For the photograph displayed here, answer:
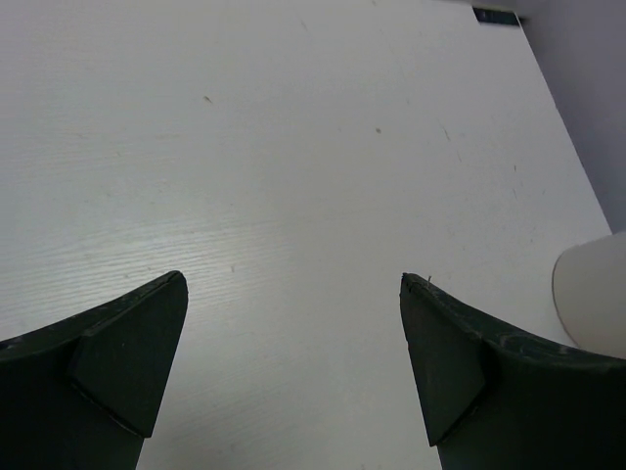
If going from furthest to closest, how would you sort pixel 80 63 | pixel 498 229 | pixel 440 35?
pixel 440 35, pixel 498 229, pixel 80 63

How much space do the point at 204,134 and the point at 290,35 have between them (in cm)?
18.0

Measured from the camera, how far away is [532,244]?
20.78 inches

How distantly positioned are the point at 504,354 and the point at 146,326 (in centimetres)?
9.3

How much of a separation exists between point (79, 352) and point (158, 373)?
46 mm

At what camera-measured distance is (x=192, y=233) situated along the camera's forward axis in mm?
353

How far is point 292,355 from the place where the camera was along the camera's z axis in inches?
14.12

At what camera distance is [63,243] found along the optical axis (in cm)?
31.0

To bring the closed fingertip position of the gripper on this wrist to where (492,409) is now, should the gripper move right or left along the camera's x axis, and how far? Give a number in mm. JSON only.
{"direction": "right", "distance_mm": 43}

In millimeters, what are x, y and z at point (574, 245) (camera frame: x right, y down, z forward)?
(399, 10, 564)

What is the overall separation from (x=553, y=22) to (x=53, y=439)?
2.932ft

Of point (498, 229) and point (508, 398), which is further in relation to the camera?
point (498, 229)

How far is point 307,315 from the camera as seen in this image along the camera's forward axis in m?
0.37

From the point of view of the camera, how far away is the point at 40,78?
1.104 ft

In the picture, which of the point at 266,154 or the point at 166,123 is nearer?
the point at 166,123

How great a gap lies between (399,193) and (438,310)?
37.0cm

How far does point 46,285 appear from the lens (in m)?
0.30

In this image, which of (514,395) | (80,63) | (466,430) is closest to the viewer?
(514,395)

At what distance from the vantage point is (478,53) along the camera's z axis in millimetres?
598

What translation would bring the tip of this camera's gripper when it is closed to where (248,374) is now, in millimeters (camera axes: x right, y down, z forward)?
(-45, 103, 190)

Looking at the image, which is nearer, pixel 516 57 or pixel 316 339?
pixel 316 339

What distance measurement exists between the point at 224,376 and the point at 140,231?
0.15m

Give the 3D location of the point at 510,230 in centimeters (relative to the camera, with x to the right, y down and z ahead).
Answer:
(27.8, -1.1, 51.8)

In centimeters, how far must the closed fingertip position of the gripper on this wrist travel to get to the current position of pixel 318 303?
23.9

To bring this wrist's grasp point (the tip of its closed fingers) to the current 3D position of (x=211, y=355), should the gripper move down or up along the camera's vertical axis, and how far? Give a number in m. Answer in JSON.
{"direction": "down", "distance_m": 0.085}

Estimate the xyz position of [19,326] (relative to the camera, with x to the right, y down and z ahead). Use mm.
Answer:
(-215, 66, 285)

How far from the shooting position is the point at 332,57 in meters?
0.48
